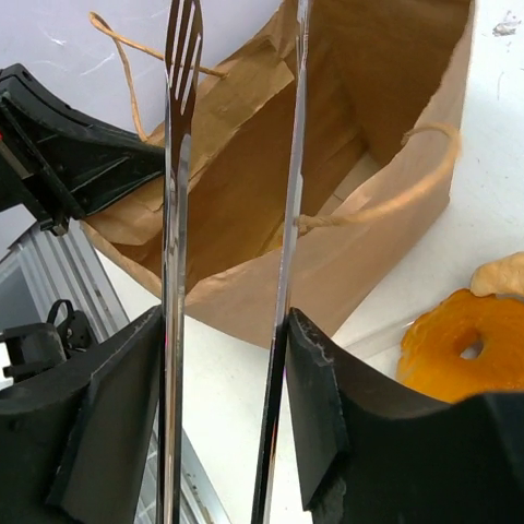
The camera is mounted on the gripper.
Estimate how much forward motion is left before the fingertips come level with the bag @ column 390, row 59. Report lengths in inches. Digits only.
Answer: 10.7
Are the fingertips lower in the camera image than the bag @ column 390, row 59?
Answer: yes
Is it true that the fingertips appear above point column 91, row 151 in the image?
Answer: no
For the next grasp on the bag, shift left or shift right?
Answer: right
